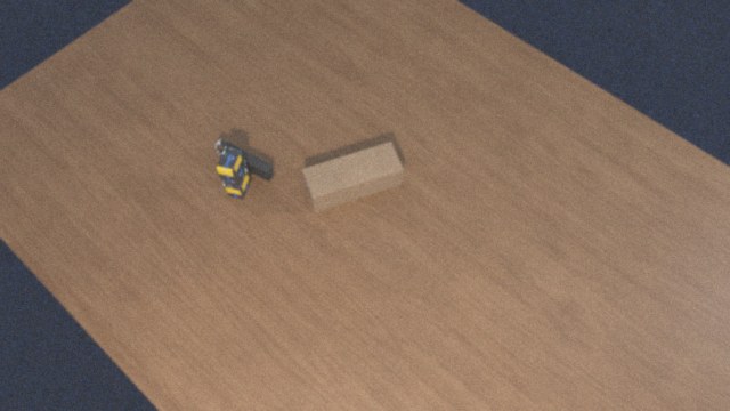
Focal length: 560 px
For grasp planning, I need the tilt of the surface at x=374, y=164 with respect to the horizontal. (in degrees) 0 deg
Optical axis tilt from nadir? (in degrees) 27 deg
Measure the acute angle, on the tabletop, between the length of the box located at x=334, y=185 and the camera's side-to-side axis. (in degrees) 20 deg
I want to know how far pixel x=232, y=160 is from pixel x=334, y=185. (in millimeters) 134mm
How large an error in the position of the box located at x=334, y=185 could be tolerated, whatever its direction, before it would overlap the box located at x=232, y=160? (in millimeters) 75mm
